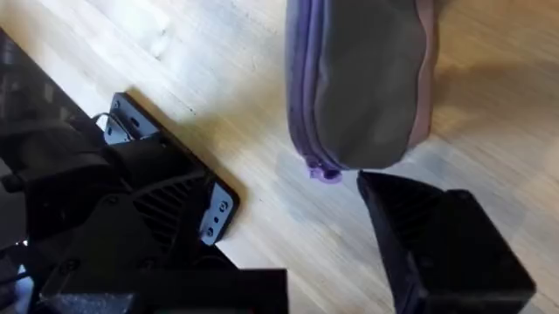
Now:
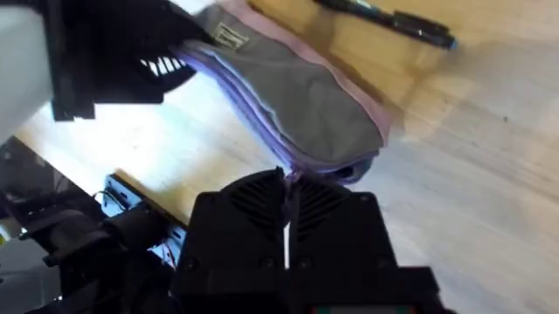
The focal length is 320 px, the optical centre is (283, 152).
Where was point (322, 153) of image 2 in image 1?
moved
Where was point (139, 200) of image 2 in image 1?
[154, 130]
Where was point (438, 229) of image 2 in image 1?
out of view
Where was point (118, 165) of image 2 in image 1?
[132, 80]
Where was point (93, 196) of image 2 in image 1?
[95, 119]
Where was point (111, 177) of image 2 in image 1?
[121, 96]
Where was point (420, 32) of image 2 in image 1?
out of view
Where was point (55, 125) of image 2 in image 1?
[59, 20]
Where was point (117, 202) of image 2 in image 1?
[125, 130]
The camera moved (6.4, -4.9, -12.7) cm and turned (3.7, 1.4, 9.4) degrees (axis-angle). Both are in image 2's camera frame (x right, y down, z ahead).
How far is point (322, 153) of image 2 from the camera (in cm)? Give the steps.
Same point in image 1: it moved, so can't triangulate
Depth by eye ~ 22.0 cm
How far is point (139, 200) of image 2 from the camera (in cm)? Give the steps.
Same point in image 1: (154, 130)
Lens distortion: small
With the camera's turn undone = (154, 130) rotated by (-3.7, -1.4, -9.4) degrees = (145, 173)
Shift in y = 173 - 200 = -27 px
Pixels from centre = 173 - 152 = 21 px
Depth = (focal length * move down - pixels from centre * move ahead) / shift = (320 * (-4.9) - 21 * (-12.7)) / (-27) = (-1568 - (-266.7)) / (-27) = -1301.3 / (-27) = 48.2 cm
